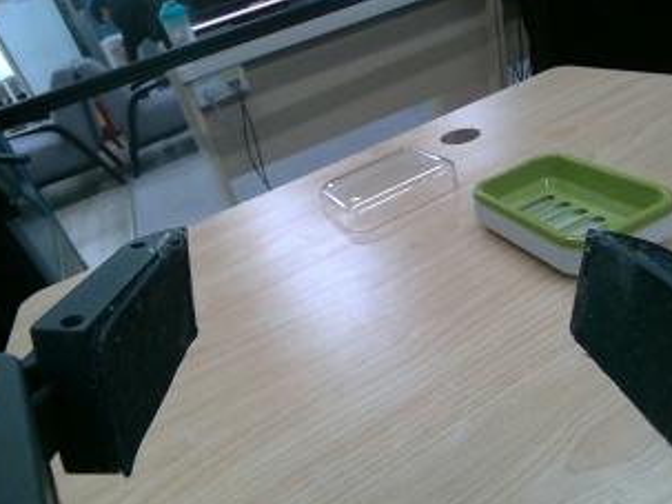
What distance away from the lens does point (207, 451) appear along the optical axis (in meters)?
0.30

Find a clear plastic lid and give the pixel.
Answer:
(389, 185)

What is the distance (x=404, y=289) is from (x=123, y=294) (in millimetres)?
316

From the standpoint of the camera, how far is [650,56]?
91.7 centimetres

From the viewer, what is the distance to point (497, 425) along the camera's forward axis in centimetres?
26.2

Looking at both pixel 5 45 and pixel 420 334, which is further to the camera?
pixel 5 45

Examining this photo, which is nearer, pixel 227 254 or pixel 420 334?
pixel 420 334

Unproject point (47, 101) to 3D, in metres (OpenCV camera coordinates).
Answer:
(-0.508, -0.266, 0.838)

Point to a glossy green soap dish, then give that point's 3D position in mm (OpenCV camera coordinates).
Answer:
(575,203), at (195, -40, 390)

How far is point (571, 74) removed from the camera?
668mm

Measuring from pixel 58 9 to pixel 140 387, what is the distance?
3.68 meters

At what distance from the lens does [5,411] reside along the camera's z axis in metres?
0.06

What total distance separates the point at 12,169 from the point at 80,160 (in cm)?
120.3

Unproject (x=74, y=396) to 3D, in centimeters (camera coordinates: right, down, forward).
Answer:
(-3.6, 2.0, 6.6)

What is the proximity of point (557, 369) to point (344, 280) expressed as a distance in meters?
0.18

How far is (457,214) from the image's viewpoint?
44.7cm

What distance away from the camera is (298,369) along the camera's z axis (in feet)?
1.11

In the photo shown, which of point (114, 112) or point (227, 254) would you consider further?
point (114, 112)

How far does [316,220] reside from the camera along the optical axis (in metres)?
0.51
